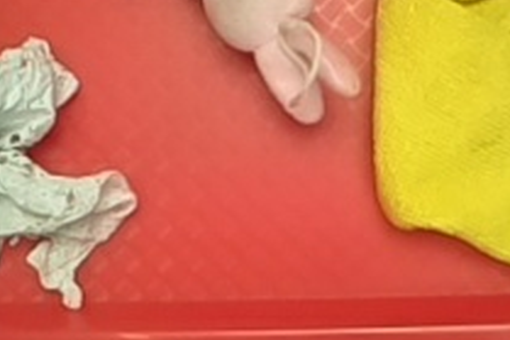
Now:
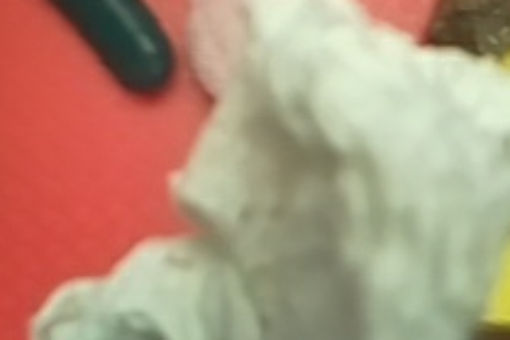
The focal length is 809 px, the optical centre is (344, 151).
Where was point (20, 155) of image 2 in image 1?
[5, 29]
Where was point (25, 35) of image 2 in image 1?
out of view
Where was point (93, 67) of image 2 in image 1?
out of view
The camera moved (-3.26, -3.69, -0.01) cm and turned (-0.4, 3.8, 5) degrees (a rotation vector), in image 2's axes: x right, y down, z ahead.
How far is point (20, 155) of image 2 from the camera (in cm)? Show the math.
Same point in image 1: (5, 29)
Lens distortion: small
Corrected for the turn = (5, 29) rotated by (0.4, -3.8, -5) degrees = (-70, 53)
Disparity in y = 53 - 155 = -102 px
Pixels from centre = 53 - 151 = -98 px
Depth = (focal length · move down - pixels from centre · move ahead) / disparity = (809 · (-3.69) - (-98) · (-0.01)) / (-102) = (-2985.21 - 0.98) / (-102) = -2986.19 / (-102) = 29.3 cm
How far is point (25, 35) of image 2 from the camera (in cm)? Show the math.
Same point in image 1: out of view, so can't triangulate
Depth by eye ≈ 28.7 cm
